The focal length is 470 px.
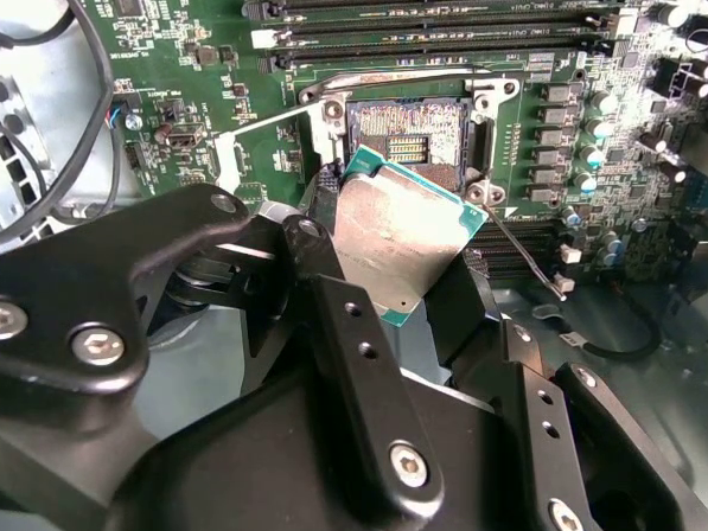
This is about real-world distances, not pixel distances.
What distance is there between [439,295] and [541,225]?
138 mm

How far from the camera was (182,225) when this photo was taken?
0.310ft

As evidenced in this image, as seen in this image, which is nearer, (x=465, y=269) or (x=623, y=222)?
(x=465, y=269)

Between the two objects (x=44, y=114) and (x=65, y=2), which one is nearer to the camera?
(x=65, y=2)

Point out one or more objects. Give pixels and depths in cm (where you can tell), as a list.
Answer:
- cpu [403, 247]: 14.5 cm
- thin locking lever [527, 261]

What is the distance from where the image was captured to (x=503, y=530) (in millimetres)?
69

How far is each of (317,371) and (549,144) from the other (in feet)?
0.644

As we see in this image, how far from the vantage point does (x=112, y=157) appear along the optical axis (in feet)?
0.843

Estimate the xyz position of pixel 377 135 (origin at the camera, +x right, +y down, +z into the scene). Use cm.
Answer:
(1.2, -6.4, 22.9)

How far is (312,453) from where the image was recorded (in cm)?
6.7

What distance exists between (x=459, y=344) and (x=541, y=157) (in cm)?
14.1

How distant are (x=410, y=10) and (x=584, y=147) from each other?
109mm

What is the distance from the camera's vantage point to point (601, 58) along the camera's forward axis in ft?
0.684

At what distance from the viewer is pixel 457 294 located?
139mm

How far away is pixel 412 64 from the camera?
0.690 ft

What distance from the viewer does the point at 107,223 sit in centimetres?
8.5

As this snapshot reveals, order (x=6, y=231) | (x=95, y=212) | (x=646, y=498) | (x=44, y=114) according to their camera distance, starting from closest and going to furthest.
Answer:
1. (x=646, y=498)
2. (x=6, y=231)
3. (x=44, y=114)
4. (x=95, y=212)

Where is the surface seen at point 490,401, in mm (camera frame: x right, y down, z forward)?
(30, 30, 102)
